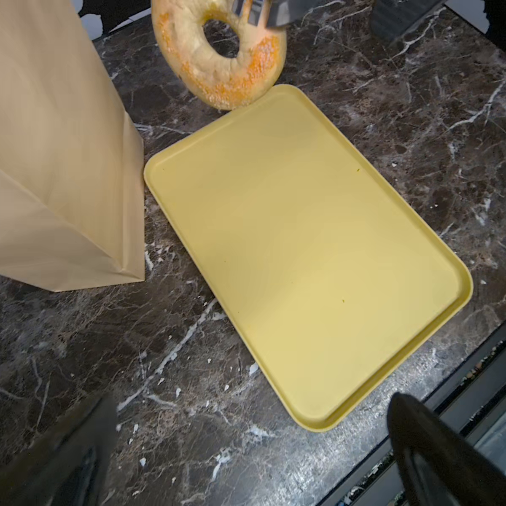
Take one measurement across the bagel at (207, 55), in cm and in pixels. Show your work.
Actual span: about 7.9 cm
Opposite edges: (163, 55), (284, 55)
Span in the image = 284 - 163 = 121 px
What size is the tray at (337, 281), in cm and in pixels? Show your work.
Actual span: about 39.3 cm
Opposite edges: (188, 136), (399, 364)
Span in the image = sqrt((399 - 188)^2 + (364 - 136)^2) = 311 px
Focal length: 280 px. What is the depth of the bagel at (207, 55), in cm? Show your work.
Depth = focal length * actual span / span in the image = 280 * 7.9 / 121 = 18.3 cm
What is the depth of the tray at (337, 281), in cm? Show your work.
Depth = focal length * actual span / span in the image = 280 * 39.3 / 311 = 35.4 cm
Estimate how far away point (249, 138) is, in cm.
43.0
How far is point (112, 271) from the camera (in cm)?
31.1
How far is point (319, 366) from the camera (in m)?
0.322
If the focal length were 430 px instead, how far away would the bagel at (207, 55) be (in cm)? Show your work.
Depth = focal length * actual span / span in the image = 430 * 7.9 / 121 = 28.1 cm
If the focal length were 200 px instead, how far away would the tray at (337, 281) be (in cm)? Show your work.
Depth = focal length * actual span / span in the image = 200 * 39.3 / 311 = 25.3 cm
